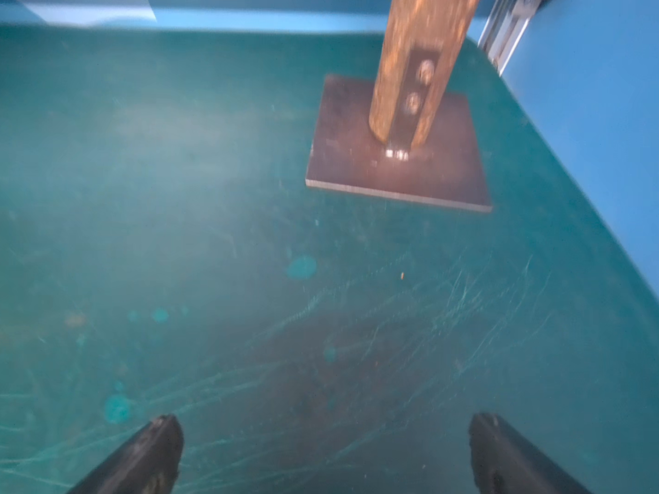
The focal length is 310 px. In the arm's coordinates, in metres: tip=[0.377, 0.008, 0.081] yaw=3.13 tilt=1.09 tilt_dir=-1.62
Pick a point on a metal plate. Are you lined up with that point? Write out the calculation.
Metal plate: at (439, 177)
Where the gripper would land if lowered vertically: (307, 461)
Error right in the picture ≈ 0.102 m
Error up in the picture ≈ 0.189 m
Picture right, in the arm's axes = (cos(yaw), sin(yaw)) = (cos(3.13), sin(3.13)) = (-1.000, 0.012)
Picture up, in the arm's axes = (-sin(yaw), cos(yaw)) = (-0.012, -1.000)
Move = error right × picture right + error up × picture up = 0.102 × (-1.000, 0.012) + 0.189 × (-0.012, -1.000) = (-0.104, -0.188) m
Goal = tip + move = (0.377, 0.008) + (-0.104, -0.188) = (0.273, -0.180) m
Distance to move = √((-0.104)² + (-0.188)²) = 0.215 m
Lined up (within 0.02 m)? 0.215 ≥ 0.02, so no
